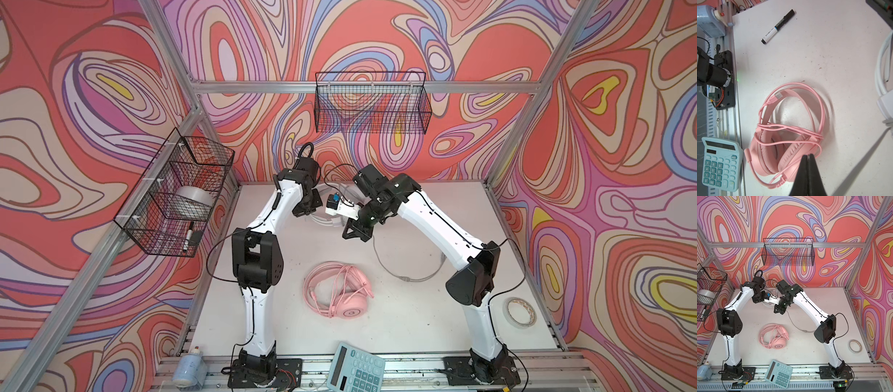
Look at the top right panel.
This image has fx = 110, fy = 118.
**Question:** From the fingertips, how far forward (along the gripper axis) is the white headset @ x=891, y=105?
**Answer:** about 65 mm

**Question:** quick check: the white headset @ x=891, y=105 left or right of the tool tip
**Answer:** right

